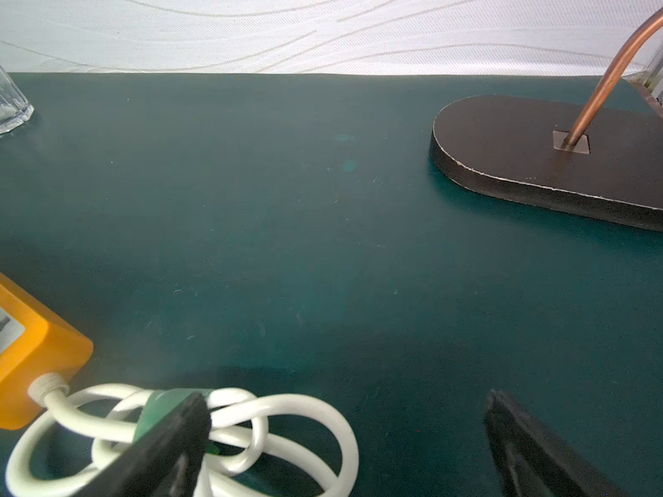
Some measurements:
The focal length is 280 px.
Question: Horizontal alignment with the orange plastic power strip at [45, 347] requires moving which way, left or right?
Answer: left

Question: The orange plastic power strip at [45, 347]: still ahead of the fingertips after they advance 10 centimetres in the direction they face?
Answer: nope

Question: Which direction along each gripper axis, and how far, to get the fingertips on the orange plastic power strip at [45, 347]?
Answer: 16.6 centimetres left / 2.8 centimetres down / 5.4 centimetres forward

